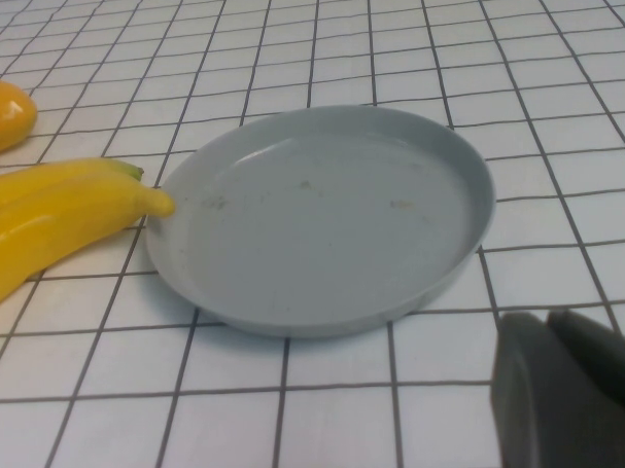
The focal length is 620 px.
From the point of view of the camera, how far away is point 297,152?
40.9 cm

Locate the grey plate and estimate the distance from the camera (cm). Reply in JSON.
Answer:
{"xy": [320, 215], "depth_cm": 35.9}

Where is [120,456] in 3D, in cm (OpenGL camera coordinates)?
(-8.1, -9.4, -26.3)

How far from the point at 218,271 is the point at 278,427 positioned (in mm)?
102

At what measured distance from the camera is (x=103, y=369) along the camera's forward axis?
0.984 ft

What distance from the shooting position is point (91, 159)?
0.394 metres

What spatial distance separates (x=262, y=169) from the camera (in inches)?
15.79

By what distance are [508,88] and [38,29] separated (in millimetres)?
495

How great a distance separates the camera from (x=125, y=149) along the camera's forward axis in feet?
1.497

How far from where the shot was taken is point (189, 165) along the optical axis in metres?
0.391

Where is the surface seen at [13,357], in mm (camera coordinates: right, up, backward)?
(-150, -62, -314)

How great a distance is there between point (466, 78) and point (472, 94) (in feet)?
0.075

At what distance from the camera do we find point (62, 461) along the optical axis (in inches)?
10.46

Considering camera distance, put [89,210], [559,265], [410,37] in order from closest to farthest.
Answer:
[559,265]
[89,210]
[410,37]

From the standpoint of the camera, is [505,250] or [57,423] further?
[505,250]

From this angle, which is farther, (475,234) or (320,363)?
(475,234)

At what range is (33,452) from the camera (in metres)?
0.271

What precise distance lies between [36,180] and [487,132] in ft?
0.922
